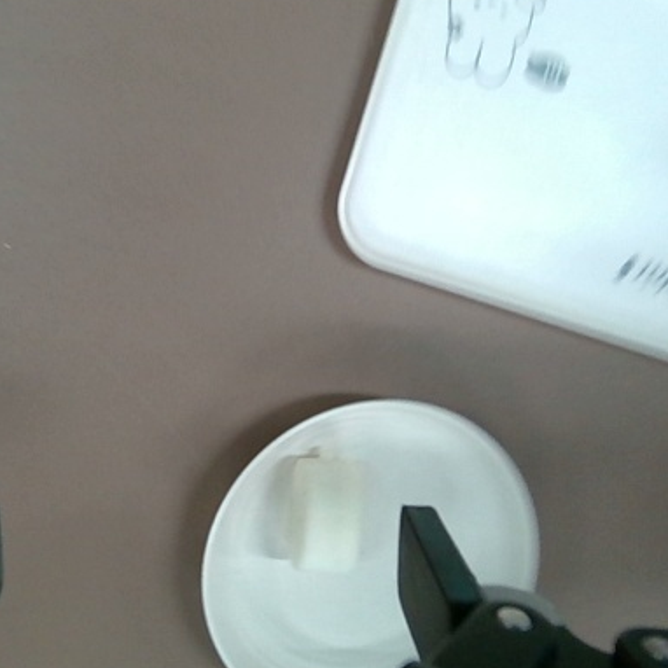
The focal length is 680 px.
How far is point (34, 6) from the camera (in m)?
0.353
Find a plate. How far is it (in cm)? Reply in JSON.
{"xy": [299, 635], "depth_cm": 40.0}
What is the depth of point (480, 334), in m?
0.408
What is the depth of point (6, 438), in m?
0.370
